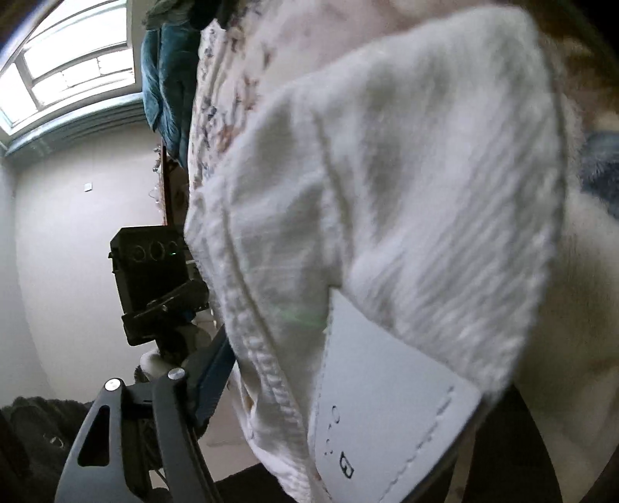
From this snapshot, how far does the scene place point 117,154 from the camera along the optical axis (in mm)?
1552

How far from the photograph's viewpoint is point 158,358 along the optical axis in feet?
0.567

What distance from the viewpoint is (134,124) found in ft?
4.796

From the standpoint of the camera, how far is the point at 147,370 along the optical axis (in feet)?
0.540

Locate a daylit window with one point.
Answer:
(69, 65)

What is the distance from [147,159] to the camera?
178.2 cm

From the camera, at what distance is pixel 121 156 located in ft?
5.203

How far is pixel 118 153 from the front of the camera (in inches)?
61.20

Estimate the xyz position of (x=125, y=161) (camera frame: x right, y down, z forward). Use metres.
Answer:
(-1.711, -0.968, 1.629)

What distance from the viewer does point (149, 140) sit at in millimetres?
1761

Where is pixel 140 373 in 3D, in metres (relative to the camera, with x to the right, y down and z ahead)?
(-0.166, 0.111, 0.178)
